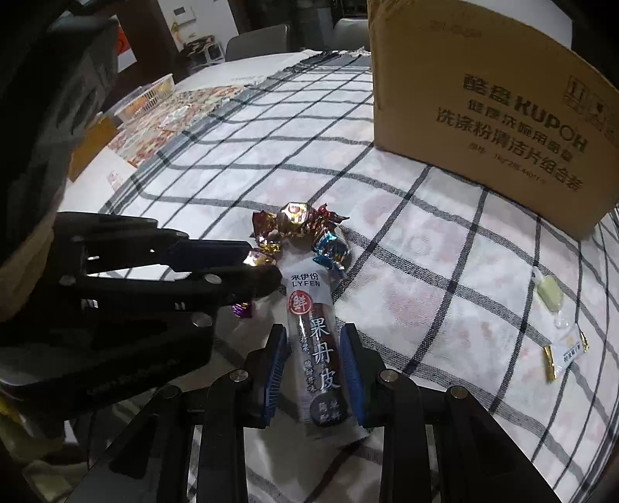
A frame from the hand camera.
Comparing the spot at pixel <459, 183> and the large cardboard box at pixel <484, 97>, the more distant object is the spot at pixel <459, 183>.
Of the blue-wrapped candy at pixel <329, 252> and the spot at pixel <177, 124>, the one with the larger depth is the spot at pixel <177, 124>.
The vector from the spot at pixel <233, 363> to the spot at pixel <459, 183> has a length of 217 mm.
The direct distance between the blue-wrapped candy at pixel <329, 252> and the long white fruit-leather packet at pixel <317, 341> works out to 51 mm.
The z-distance from the camera to the plastic basket at pixel <143, 101> is 509 mm.
From the camera's viewpoint, the farther of the spot at pixel <354, 169> and the long white fruit-leather packet at pixel <317, 341> is the spot at pixel <354, 169>.
